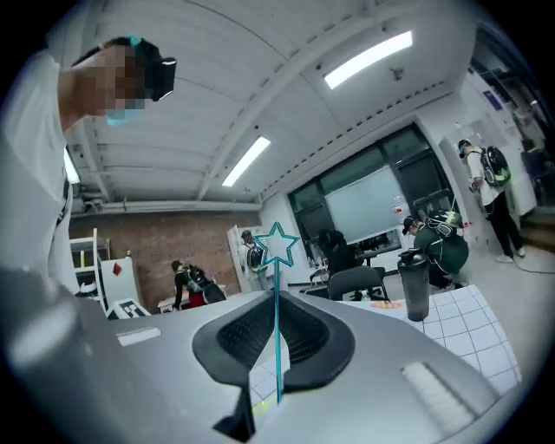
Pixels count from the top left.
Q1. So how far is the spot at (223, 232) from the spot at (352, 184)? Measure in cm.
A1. The distance is about 346.7 centimetres.

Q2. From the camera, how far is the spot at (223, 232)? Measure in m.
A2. I'd estimate 3.343 metres.

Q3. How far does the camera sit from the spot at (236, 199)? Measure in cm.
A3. Looks like 394.6 centimetres.

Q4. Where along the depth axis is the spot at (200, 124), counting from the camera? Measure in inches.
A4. Looks like 54.7 inches.

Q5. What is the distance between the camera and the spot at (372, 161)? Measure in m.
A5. Depth: 2.380 metres.

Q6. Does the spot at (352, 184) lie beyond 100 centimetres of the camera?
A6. yep

